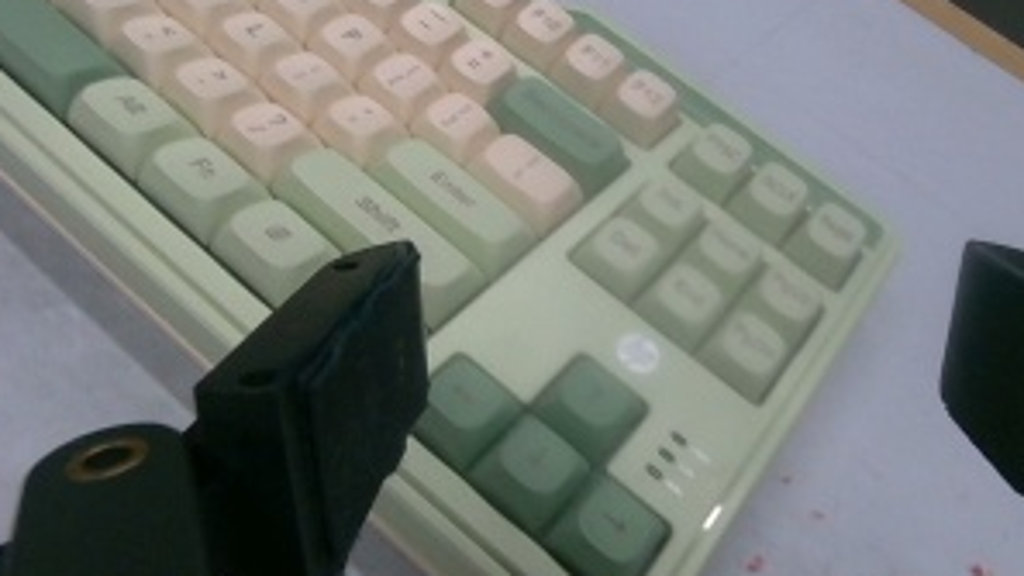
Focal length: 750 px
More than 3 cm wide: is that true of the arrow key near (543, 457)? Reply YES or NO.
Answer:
NO
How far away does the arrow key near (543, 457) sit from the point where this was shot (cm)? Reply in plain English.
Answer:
The arrow key near (543, 457) is at a depth of 14.4 cm.
